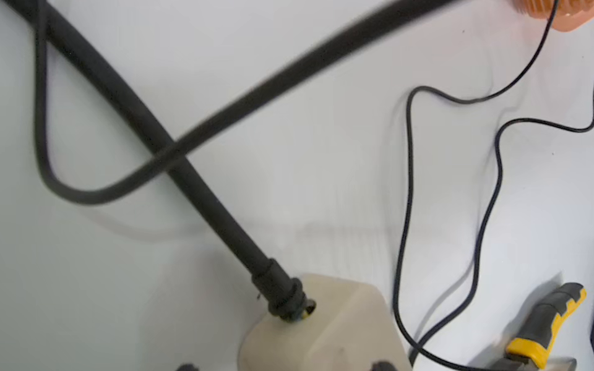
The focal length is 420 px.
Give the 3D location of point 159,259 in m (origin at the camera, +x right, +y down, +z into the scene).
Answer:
(-0.040, 0.019, 0.121)

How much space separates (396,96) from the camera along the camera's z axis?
0.684ft

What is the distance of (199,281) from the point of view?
0.130 m

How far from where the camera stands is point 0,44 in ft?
0.313

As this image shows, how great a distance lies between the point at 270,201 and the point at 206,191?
0.032m

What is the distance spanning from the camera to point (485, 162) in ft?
0.897

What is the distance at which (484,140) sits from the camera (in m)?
0.274

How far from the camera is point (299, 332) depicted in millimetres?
126

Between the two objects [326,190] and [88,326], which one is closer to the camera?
[88,326]

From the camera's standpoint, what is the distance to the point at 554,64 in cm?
39.5

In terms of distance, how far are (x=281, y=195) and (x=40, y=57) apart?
0.085 m

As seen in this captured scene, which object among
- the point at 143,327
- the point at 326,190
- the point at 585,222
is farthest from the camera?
the point at 585,222

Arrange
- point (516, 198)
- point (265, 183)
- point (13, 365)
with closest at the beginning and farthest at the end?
1. point (13, 365)
2. point (265, 183)
3. point (516, 198)

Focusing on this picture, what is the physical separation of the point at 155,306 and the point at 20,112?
0.059 metres

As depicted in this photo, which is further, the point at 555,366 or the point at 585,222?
the point at 585,222

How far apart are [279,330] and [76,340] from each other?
2.22 inches

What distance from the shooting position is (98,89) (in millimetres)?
109

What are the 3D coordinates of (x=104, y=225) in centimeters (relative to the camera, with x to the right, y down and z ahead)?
(-5.2, 1.0, 11.1)

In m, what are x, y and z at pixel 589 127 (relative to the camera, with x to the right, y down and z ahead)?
(0.309, -0.059, 0.447)

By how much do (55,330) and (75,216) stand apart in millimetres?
26

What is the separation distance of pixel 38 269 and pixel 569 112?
0.467 m

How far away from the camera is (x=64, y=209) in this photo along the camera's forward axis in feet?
0.343

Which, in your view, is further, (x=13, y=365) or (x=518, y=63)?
(x=518, y=63)
